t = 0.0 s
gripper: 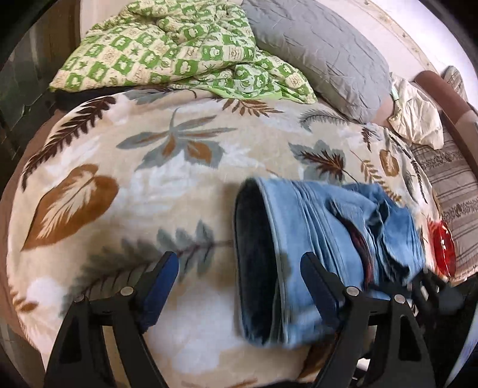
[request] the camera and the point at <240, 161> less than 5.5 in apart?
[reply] no
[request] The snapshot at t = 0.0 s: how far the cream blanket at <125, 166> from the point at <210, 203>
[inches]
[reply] 5.0
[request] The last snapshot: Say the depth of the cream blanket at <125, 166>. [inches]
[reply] 8.1
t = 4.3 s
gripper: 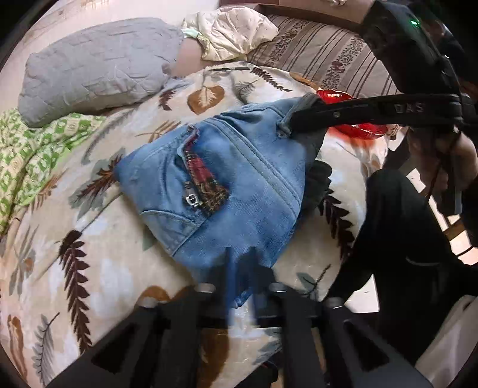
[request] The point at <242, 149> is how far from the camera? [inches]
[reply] 5.8
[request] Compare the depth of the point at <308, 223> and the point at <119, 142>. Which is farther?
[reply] point at <119, 142>
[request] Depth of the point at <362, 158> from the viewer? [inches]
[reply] 11.9
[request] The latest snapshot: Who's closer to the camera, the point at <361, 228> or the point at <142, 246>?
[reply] point at <142, 246>
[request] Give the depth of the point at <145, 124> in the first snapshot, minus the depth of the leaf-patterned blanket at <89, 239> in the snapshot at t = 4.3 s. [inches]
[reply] 2.3
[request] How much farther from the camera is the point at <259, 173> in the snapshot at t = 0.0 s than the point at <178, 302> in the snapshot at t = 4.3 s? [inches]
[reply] 7.2
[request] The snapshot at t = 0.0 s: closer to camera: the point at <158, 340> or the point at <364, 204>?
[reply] point at <158, 340>
